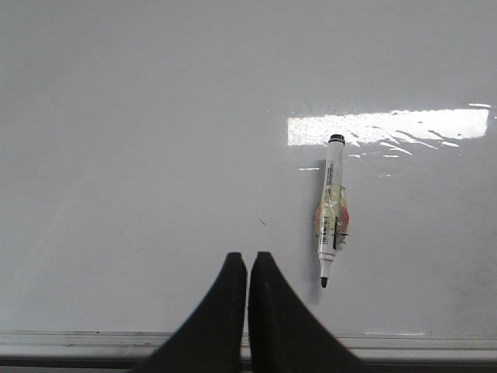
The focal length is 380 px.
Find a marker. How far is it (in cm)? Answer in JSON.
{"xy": [331, 189], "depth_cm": 33.7}
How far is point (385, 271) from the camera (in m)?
0.33
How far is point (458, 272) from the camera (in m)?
0.33
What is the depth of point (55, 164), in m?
0.38
